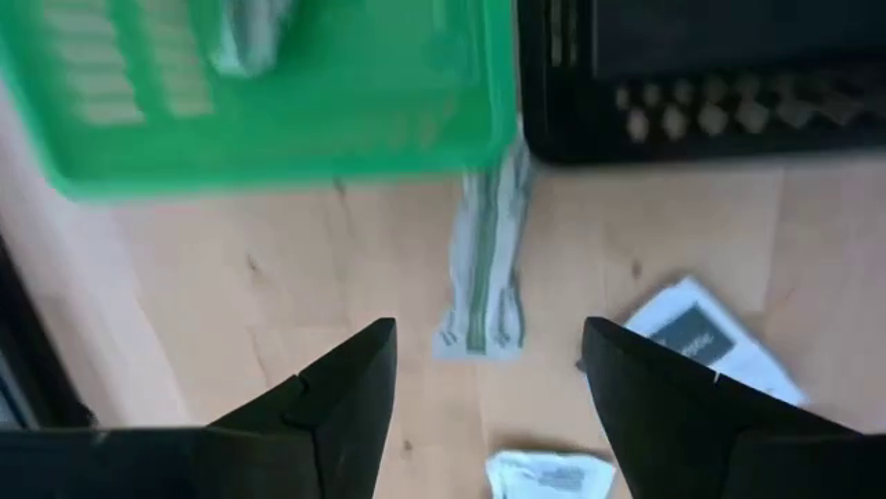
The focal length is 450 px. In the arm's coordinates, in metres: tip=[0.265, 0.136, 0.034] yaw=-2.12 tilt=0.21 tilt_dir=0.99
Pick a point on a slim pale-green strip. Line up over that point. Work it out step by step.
Slim pale-green strip: pixel (483, 270)
Spot straight below the gripper: (503, 271)
Gap right in the image ≈ -0.007 m
Gap up in the image ≈ -0.001 m
Image right, in the arm's axes = (cos(yaw), sin(yaw)) = (cos(-2.12), sin(-2.12)) = (-0.522, -0.853)
Image up, in the arm's axes = (-sin(yaw), cos(yaw)) = (0.853, -0.522)
Move = gap right · image right + gap up · image up = -0.007 · (-0.522, -0.853) + (-0.001) · (0.853, -0.522) = (0.003, 0.006) m
Target = tip + move = (0.265, 0.136) + (0.003, 0.006) = (0.268, 0.142) m
Distance to move = √(0.003² + 0.006²) = 0.007 m
Lined up to begin with (within 0.02 m)? 0.007 < 0.02, so yes
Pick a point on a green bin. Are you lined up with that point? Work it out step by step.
Green bin: pixel (244, 33)
Spot straight below the gripper: (503, 271)
Gap right in the image ≈ -0.073 m
Gap up in the image ≈ 0.071 m
Image right, in the arm's axes = (cos(yaw), sin(yaw)) = (cos(-2.12), sin(-2.12)) = (-0.522, -0.853)
Image up, in the arm's axes = (-sin(yaw), cos(yaw)) = (0.853, -0.522)
Move = gap right · image right + gap up · image up = -0.073 · (-0.522, -0.853) + 0.071 · (0.853, -0.522) = (0.099, 0.025) m
Target = tip + move = (0.265, 0.136) + (0.099, 0.025) = (0.364, 0.161) m
Distance to move = √(0.099² + 0.025²) = 0.102 m
Lined up (within 0.02 m)? 0.102 ≥ 0.02, so no
